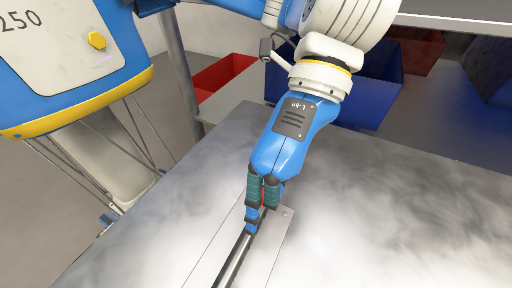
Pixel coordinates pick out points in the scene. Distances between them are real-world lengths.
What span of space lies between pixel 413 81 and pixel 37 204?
8.452 ft

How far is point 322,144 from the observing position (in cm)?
41.5

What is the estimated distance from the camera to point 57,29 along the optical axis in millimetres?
298

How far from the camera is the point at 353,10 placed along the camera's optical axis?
161mm

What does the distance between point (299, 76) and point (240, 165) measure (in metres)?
0.231

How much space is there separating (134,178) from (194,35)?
2732mm

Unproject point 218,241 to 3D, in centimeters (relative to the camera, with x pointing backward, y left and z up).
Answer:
(-26.3, 5.2, -13.5)

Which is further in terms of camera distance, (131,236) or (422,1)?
(422,1)

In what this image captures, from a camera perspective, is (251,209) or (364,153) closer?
(251,209)

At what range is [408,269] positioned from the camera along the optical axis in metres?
0.250

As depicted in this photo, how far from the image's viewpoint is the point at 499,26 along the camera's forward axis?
36.4 centimetres

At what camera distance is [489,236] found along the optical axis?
0.280 meters

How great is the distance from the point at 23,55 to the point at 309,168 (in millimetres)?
490

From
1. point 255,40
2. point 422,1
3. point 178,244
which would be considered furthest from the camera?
point 255,40

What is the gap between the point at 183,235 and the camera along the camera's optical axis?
280 millimetres

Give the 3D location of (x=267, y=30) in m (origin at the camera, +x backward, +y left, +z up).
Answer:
(-2.284, -0.139, 1.369)

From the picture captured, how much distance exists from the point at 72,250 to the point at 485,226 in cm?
154.3

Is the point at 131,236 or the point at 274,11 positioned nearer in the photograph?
the point at 131,236

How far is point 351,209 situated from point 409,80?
147.8 centimetres

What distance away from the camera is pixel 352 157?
1.275 ft

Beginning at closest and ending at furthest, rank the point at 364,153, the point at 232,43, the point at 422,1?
the point at 364,153
the point at 422,1
the point at 232,43

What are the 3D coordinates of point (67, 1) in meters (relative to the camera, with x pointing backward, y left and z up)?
(-0.302, 0.301, 0.227)

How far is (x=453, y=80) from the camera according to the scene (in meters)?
1.329
